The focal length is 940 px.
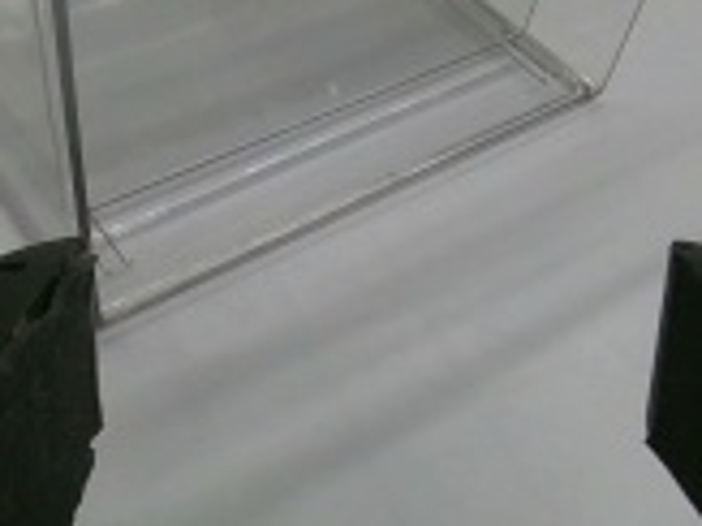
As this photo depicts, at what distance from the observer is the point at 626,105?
0.876ft

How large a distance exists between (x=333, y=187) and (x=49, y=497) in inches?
6.00

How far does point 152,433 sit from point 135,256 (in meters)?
0.045

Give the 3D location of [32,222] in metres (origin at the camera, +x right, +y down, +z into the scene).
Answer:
(-0.072, -0.009, 0.205)

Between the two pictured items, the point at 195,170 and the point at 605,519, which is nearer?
the point at 605,519

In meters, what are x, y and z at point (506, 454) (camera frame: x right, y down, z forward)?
(0.030, 0.038, 0.187)

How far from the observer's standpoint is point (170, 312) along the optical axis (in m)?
0.197

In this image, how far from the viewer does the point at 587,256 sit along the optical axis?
0.226m

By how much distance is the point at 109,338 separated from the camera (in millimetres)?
190

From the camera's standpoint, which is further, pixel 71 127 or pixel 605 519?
pixel 605 519

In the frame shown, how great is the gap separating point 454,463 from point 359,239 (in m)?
0.059

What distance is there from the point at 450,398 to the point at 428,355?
0.037 feet

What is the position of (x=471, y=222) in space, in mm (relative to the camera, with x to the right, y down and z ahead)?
(28, -10, 228)

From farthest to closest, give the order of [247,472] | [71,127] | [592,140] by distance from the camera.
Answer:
[592,140] > [247,472] > [71,127]

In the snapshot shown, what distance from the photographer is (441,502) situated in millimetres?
178

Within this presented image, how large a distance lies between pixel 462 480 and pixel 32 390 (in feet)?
0.389

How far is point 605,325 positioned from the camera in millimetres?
213

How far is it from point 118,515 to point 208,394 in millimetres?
30

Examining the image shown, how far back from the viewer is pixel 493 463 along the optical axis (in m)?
0.186

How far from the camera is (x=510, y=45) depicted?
0.872ft

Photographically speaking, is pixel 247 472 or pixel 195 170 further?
pixel 195 170

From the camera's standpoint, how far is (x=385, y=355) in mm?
199

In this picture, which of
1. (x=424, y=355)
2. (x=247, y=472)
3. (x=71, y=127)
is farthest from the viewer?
(x=424, y=355)
